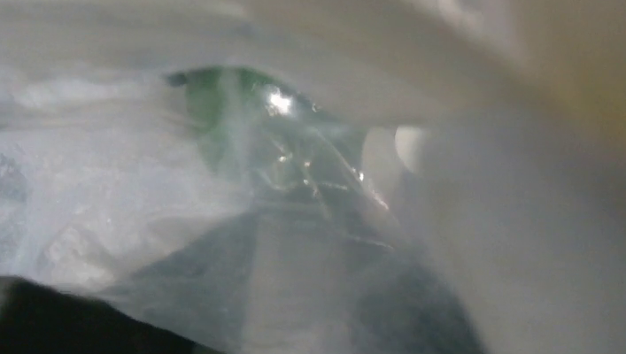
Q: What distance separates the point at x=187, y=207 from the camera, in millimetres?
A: 182 mm.
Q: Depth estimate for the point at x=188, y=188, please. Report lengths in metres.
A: 0.182 m.
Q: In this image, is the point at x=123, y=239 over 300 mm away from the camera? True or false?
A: False.
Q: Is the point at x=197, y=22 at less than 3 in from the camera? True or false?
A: False.
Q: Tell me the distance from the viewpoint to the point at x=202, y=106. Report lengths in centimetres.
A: 18.0 cm.
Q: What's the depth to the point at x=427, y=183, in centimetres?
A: 16.7 cm.
